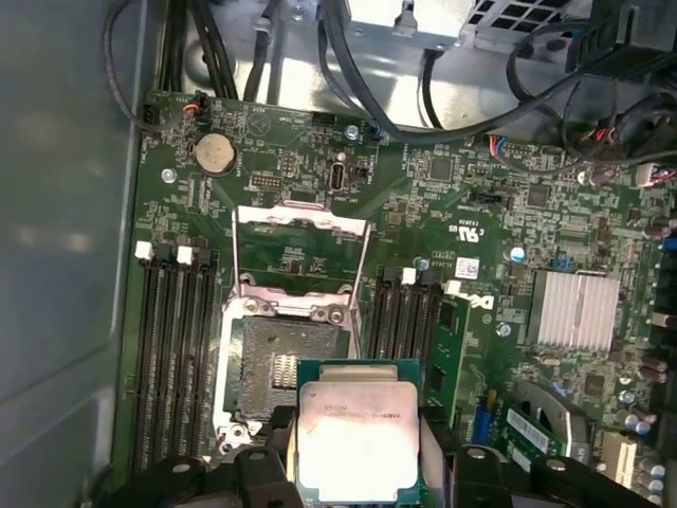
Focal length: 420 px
Checking: how far is point column 153, row 91 from my camera right now? Answer in a sentence. The estimated depth of point column 153, row 91 from the camera is 22.2 cm.
Calculate the distance from point column 110, row 232 to point column 215, row 366. Answer in a sentence. The distance of point column 110, row 232 from point column 215, row 366 is about 8.9 cm.
Using depth, how far is point column 146, row 349 from point column 259, row 344? Answer in a sentence. The distance of point column 146, row 349 from point column 259, row 344 is about 6.2 cm.
What depth would a depth sensor at the camera report for point column 341, row 412? Answer in a sentence. Point column 341, row 412 has a depth from the camera of 15.1 cm.
How far into the scene is point column 259, row 344, counting from the camera? Answer in a sentence. The camera sees point column 259, row 344 at a depth of 22.9 cm.
